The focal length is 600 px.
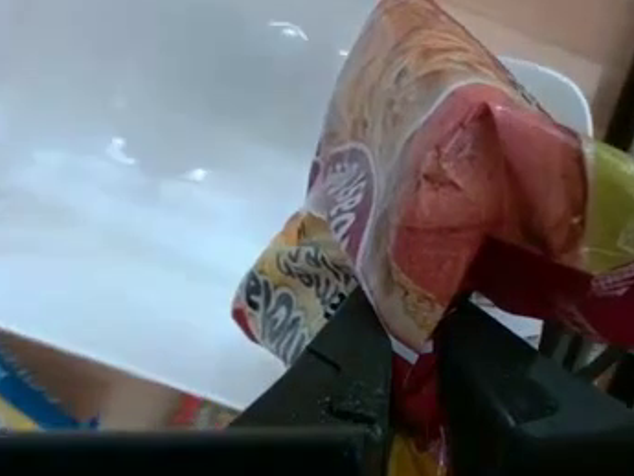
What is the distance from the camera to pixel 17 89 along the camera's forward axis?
0.748ft

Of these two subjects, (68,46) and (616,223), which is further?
(68,46)

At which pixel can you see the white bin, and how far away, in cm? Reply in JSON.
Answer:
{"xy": [105, 155], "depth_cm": 24.7}

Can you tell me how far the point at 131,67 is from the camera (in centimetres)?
23.9

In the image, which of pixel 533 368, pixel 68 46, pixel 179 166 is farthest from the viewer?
pixel 179 166

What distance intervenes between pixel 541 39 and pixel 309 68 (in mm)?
104

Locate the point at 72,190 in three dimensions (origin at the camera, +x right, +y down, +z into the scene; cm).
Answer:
(-9.7, -1.9, 24.6)

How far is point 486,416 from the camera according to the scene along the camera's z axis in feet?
0.212

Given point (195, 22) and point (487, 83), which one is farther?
point (195, 22)

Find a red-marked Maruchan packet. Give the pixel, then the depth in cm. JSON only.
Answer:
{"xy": [482, 201], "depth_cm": 8.0}

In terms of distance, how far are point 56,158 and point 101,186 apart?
2.0cm

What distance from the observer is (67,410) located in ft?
0.816

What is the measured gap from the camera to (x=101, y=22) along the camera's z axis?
23.2cm

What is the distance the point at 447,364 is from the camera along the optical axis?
3.08 inches

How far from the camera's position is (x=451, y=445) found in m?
0.080

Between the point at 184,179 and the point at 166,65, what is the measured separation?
47mm

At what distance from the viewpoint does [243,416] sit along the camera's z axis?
63 mm

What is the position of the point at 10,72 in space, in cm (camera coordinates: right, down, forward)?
(-11.2, -6.1, 22.4)

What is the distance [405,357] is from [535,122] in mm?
37
